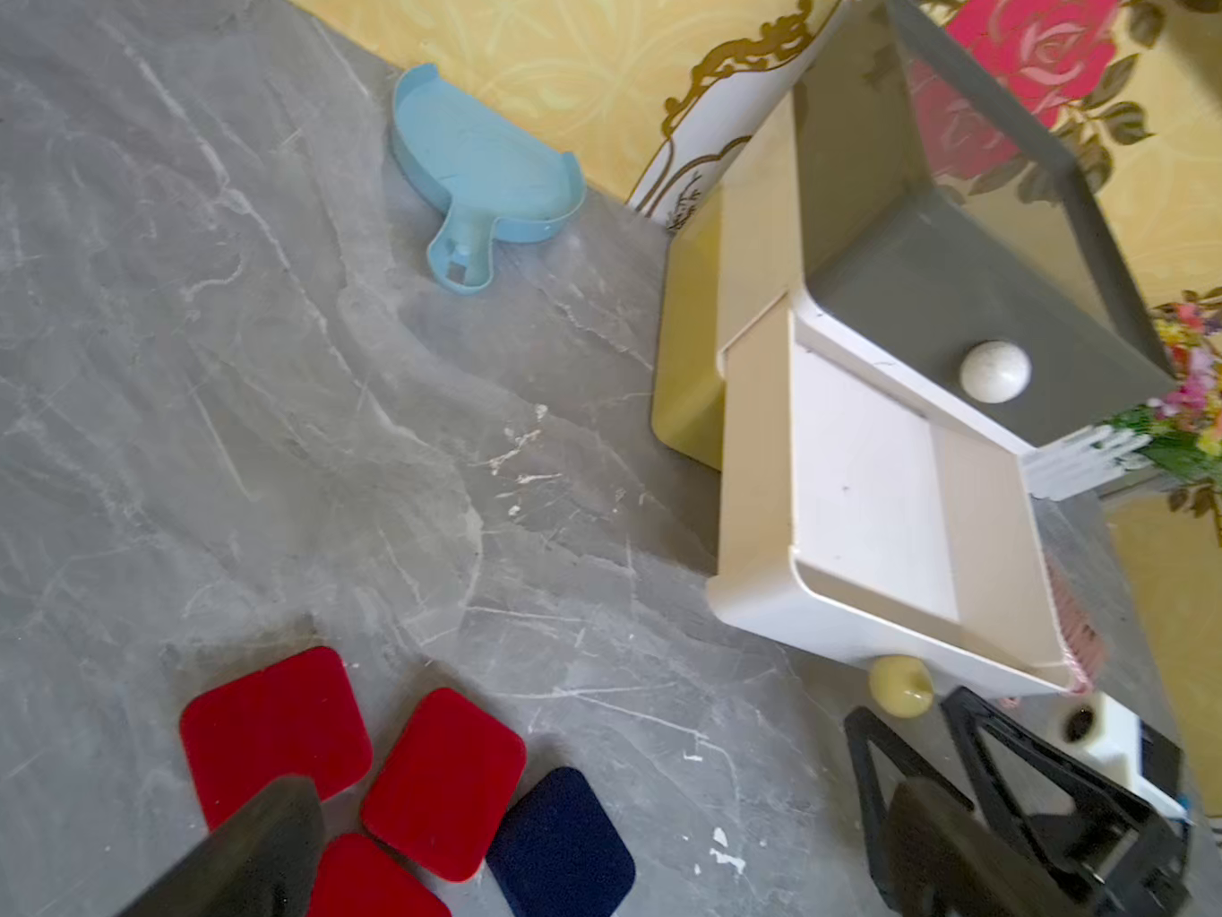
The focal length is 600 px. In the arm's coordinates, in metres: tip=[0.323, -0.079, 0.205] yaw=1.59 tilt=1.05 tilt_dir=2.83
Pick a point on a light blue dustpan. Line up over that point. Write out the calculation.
Light blue dustpan: at (506, 188)
Where the gripper would land: (369, 819)
Error right in the image: about 0.036 m
Error up in the image: about 0.377 m
Image right, in the arm's axes = (cos(yaw), sin(yaw)) = (cos(1.59), sin(1.59)) = (-0.019, 1.000)
Image up, in the arm's axes = (-sin(yaw), cos(yaw)) = (-1.000, -0.019)
Move = error right * image right + error up * image up = 0.036 * (-0.019, 1.000) + 0.377 * (-1.000, -0.019) = (-0.378, 0.029) m
Target = tip + move = (0.323, -0.079) + (-0.378, 0.029) = (-0.055, -0.050) m
Length of the move = sqrt((-0.378)^2 + 0.029^2) = 0.379 m
Lined up already (within 0.02 m)? 0.379 >= 0.02, so no
